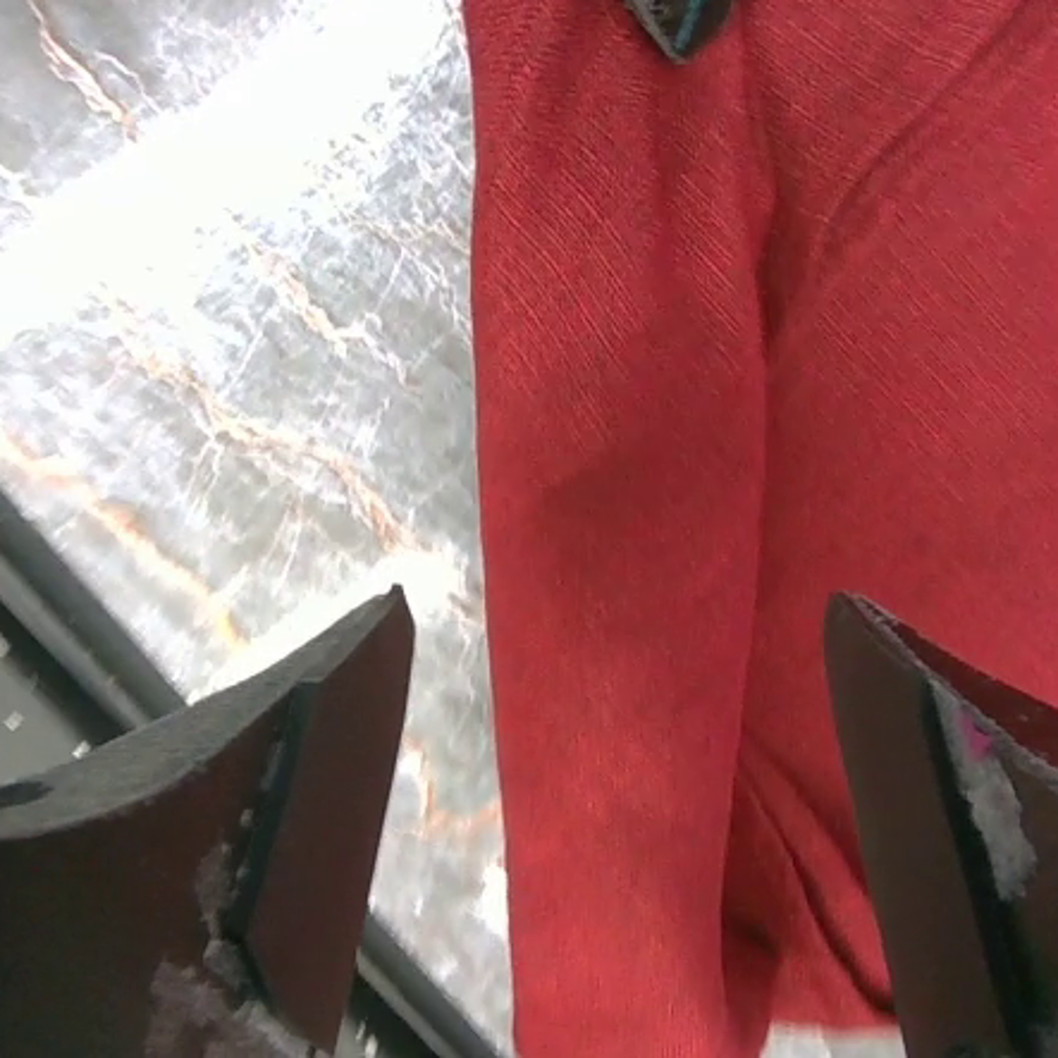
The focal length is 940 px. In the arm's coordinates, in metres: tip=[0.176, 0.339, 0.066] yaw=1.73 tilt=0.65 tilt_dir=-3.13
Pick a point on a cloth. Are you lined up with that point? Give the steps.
Cloth: at (954, 299)
Spot straight below the gripper: (596, 546)
Offset right in the image: about 0.079 m
Offset up in the image: about 0.048 m
Image right, in the arm's axes = (cos(yaw), sin(yaw)) = (cos(1.73), sin(1.73)) = (-0.159, 0.987)
Image up, in the arm's axes = (-sin(yaw), cos(yaw)) = (-0.987, -0.159)
Move = offset right * image right + offset up * image up = 0.079 * (-0.159, 0.987) + 0.048 * (-0.987, -0.159) = (-0.060, 0.070) m
Target = tip + move = (0.176, 0.339) + (-0.060, 0.070) = (0.116, 0.409) m
Length of the move = sqrt((-0.060)^2 + 0.070^2) = 0.092 m
Lined up (within 0.02 m)? 0.092 >= 0.02, so no
